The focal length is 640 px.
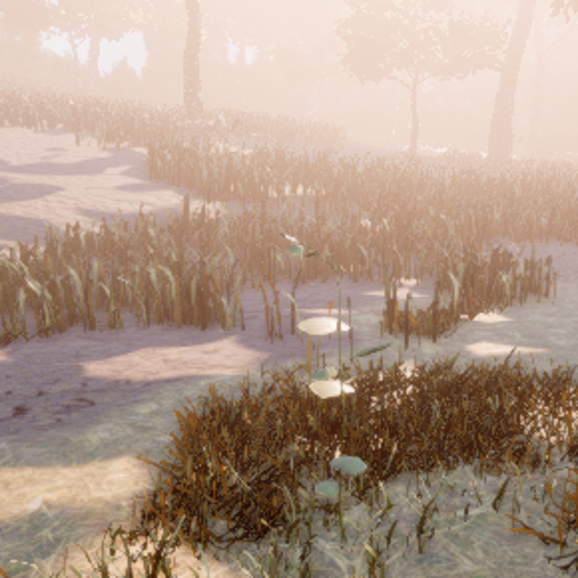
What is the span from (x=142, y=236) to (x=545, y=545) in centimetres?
1544

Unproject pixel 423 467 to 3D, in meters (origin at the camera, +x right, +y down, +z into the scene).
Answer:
(1.29, 1.70, 5.76)

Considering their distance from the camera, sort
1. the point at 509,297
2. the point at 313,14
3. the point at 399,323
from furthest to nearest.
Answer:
1. the point at 313,14
2. the point at 509,297
3. the point at 399,323

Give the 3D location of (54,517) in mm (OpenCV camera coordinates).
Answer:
(-1897, 1926, 5488)

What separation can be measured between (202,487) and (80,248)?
1419 cm

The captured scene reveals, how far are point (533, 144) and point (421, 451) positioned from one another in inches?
2323

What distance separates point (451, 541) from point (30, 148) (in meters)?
28.5

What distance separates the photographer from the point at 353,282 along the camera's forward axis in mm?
16266

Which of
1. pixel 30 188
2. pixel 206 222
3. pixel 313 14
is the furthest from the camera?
pixel 313 14

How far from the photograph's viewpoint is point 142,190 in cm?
2355

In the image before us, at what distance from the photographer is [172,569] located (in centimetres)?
467

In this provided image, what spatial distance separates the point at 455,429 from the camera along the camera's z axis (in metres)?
6.11

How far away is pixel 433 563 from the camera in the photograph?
4.41 metres

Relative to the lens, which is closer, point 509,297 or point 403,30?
point 509,297

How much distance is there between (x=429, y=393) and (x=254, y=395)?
6.75ft

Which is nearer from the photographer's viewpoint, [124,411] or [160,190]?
[124,411]

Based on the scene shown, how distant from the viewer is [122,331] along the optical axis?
469 inches

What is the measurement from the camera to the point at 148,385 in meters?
8.74

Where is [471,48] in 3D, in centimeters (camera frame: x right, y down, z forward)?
(1133, -1437, 3931)

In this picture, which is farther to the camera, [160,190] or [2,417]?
[160,190]

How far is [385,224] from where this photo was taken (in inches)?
862

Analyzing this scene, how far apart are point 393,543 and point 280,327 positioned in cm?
630

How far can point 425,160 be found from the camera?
41013 millimetres
